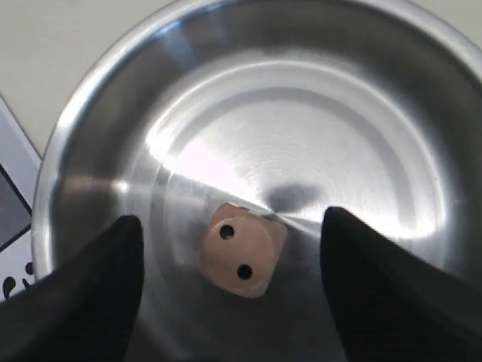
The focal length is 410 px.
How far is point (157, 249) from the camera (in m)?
0.181
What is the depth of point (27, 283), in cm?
18.9
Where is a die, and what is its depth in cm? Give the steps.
Pixel: (241, 250)
Endpoints: (225, 289), (254, 213)
Span in pixels = sqrt((254 - 225)^2 + (289 - 213)^2) = 81 px
Physical span ≈ 2.9 cm
Distance = focal length * physical span / span in pixels = 410 * 2.9 / 81 = 14.7 cm
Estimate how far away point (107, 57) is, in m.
0.157
